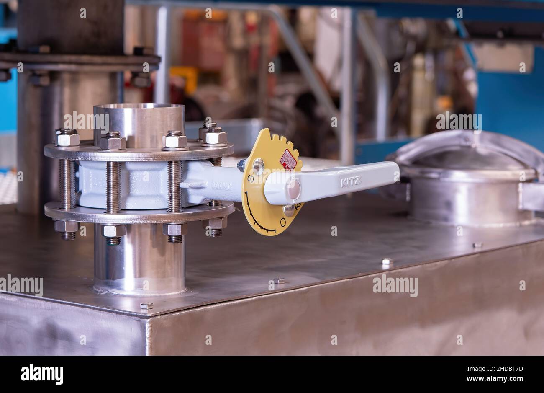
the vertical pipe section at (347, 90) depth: 12.0 ft.
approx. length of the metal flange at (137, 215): 0.6 ft.
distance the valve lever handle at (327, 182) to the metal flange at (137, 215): 0.6 ft.
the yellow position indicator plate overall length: 0.3 ft.
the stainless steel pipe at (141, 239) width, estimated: 0.3 ft.
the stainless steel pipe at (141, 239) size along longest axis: 0.6 ft.
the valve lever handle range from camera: 4.1 ft.
